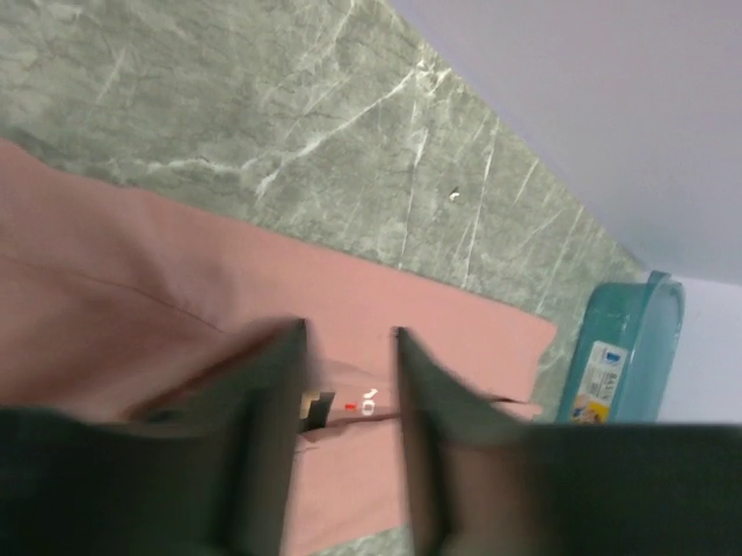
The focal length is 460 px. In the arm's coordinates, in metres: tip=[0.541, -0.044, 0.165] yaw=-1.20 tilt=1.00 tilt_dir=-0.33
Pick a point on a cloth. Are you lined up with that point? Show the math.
Cloth: pixel (130, 286)
Spot straight below the gripper: (184, 279)
Offset right in the image ≈ -0.028 m
Offset up in the image ≈ 0.000 m
Image right, in the arm's axes = (cos(yaw), sin(yaw)) = (cos(-1.20), sin(-1.20)) = (0.362, -0.932)
Image up, in the arm's axes = (-sin(yaw), cos(yaw)) = (0.932, 0.362)
Move = offset right · image right + offset up · image up = -0.028 · (0.362, -0.932) + 0.000 · (0.932, 0.362) = (-0.010, 0.026) m
Goal = tip + move = (0.541, -0.044) + (-0.010, 0.026) = (0.531, -0.018) m
Length of the move = √((-0.010)² + 0.026²) = 0.028 m
Lined up (within 0.02 m)? 0.028 ≥ 0.02, so no
